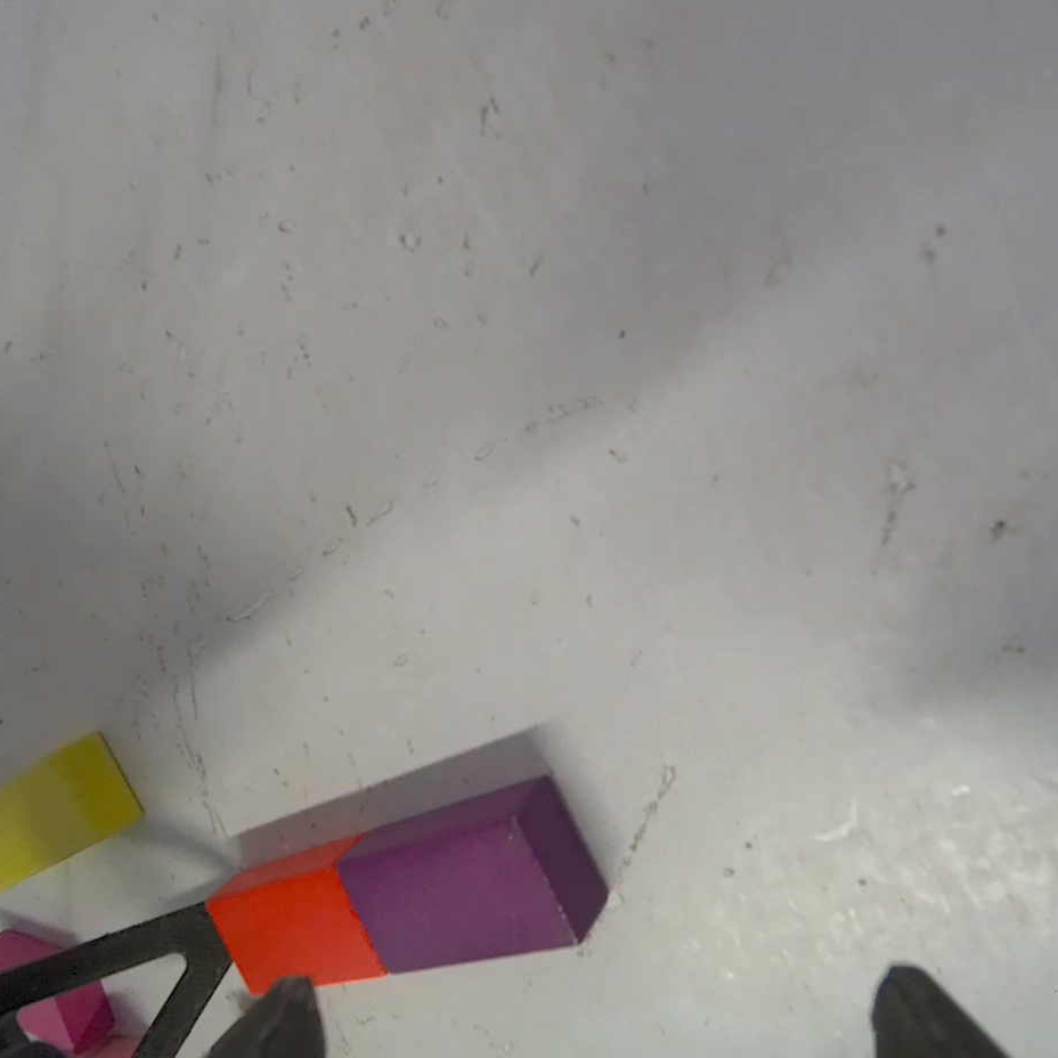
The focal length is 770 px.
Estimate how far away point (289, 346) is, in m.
0.159
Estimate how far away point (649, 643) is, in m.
0.141
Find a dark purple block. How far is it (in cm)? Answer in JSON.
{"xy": [472, 880], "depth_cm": 15.8}
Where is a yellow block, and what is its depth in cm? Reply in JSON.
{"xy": [68, 804], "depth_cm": 23.0}
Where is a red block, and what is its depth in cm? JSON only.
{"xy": [282, 913], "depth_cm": 19.3}
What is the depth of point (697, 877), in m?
0.151
